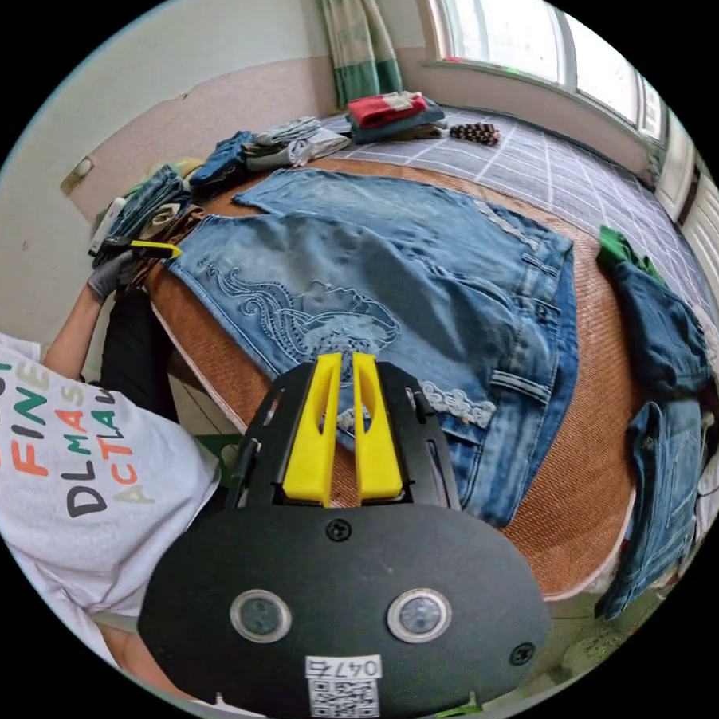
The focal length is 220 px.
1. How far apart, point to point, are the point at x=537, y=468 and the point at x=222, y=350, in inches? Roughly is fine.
22
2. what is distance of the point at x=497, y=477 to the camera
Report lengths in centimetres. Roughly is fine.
24
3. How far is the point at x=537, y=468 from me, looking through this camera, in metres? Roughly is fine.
0.23
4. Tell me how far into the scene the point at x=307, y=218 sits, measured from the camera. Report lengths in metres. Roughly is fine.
0.46
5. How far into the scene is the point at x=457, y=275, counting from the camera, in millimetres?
368
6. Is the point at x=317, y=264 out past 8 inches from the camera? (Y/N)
Y
